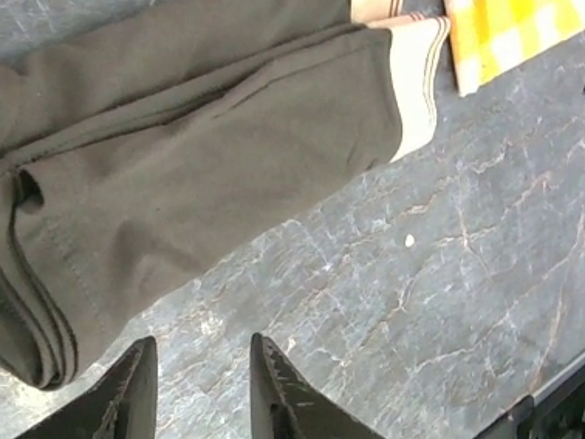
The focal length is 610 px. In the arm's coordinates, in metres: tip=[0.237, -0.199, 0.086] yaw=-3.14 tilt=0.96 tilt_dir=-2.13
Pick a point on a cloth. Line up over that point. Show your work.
Cloth: at (42, 197)
Going straight down, the gripper lands at: (93, 314)
Gap right in the image ~ -0.018 m
Gap up in the image ~ 0.037 m
Image right, in the arm's axes = (cos(yaw), sin(yaw)) = (cos(-3.14), sin(-3.14)) = (-1.000, -0.002)
Image up, in the arm's axes = (-sin(yaw), cos(yaw)) = (0.002, -1.000)
Move = gap right * image right + gap up * image up = -0.018 * (-1.000, -0.002) + 0.037 * (0.002, -1.000) = (0.018, -0.037) m
Target = tip + move = (0.237, -0.199) + (0.018, -0.037) = (0.255, -0.236) m
Length of the move = sqrt(0.018**2 + (-0.037)**2) = 0.041 m
Lined up already (within 0.02 m)? 0.041 >= 0.02, so no
